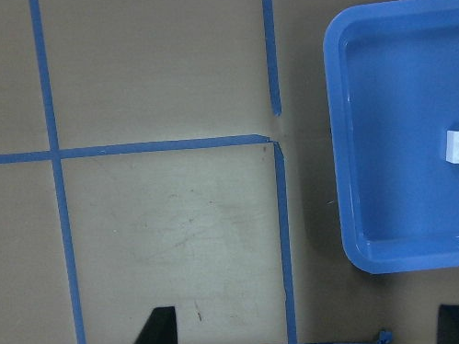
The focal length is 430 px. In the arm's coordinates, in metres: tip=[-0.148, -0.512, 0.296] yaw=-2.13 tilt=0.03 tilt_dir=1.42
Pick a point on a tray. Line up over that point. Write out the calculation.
Tray: at (366, 210)
Spot straight below the gripper: (295, 177)
Gap right in the picture ~ 0.076 m
Gap up in the picture ~ -0.036 m
Picture right, in the arm's axes = (cos(yaw), sin(yaw)) = (cos(-2.13), sin(-2.13)) = (-0.531, -0.848)
Picture up, in the arm's axes = (-sin(yaw), cos(yaw)) = (0.848, -0.531)
Move = gap right * picture right + gap up * picture up = 0.076 * (-0.531, -0.848) + (-0.036) * (0.848, -0.531) = (-0.071, -0.045) m
New position = tip + move = (-0.148, -0.512) + (-0.071, -0.045) = (-0.219, -0.557) m
Length of the move = sqrt((-0.071)**2 + (-0.045)**2) = 0.084 m
Lined up before moving (within 0.02 m)? 0.084 >= 0.02, so no
